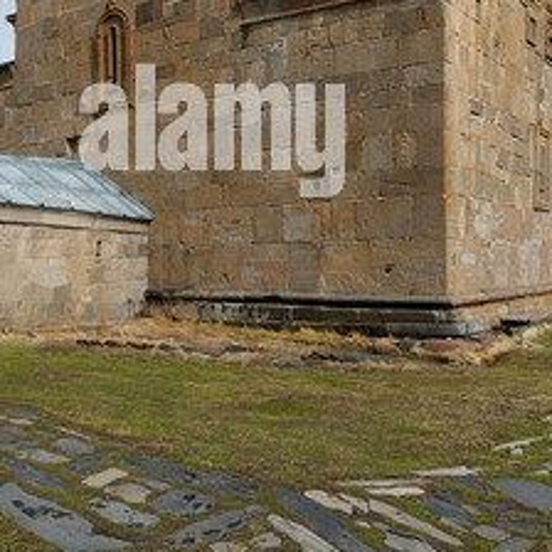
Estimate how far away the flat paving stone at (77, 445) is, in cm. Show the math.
Opposite edges: (56, 441), (93, 453)
True size ≈ 21.8 cm
Size in the image = √((93 − 56)² + (453 − 441)²) = 39 px
Focal length ≈ 810 px
Distance from the camera = focal length × true size / size in the image = 810 × 21.8 / 39 = 452.8 cm
